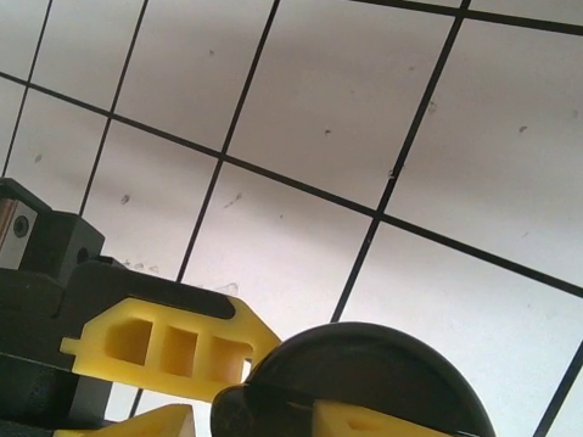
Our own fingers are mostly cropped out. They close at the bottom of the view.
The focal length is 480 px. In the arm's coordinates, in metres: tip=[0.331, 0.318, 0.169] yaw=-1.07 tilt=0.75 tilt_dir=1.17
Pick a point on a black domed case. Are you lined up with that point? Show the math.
Black domed case: pixel (370, 379)
Spot straight below the gripper: (252, 427)
Error right in the picture ~ 0.021 m
Error up in the picture ~ 0.009 m
Picture right, in the arm's axes = (cos(yaw), sin(yaw)) = (cos(-1.07), sin(-1.07)) = (0.480, -0.877)
Picture up, in the arm's axes = (-sin(yaw), cos(yaw)) = (0.877, 0.480)
Move = error right * picture right + error up * picture up = 0.021 * (0.480, -0.877) + 0.009 * (0.877, 0.480) = (0.018, -0.014) m
Goal = tip + move = (0.331, 0.318) + (0.018, -0.014) = (0.349, 0.304) m
Length of the move = sqrt(0.018**2 + (-0.014)**2) = 0.023 m
Lined up (within 0.02 m)? 0.023 >= 0.02, so no
